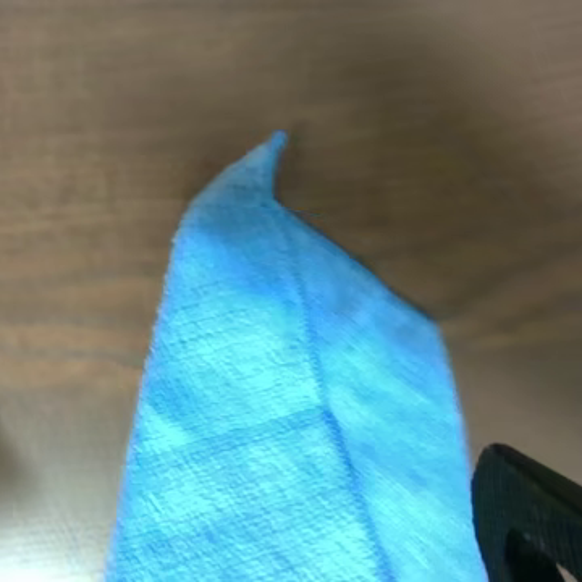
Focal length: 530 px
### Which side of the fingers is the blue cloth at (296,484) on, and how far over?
3.7 centimetres right.

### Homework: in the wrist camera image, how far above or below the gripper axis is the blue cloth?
Nudge it 11.1 centimetres down.

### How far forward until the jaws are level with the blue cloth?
Estimated 11.0 centimetres.

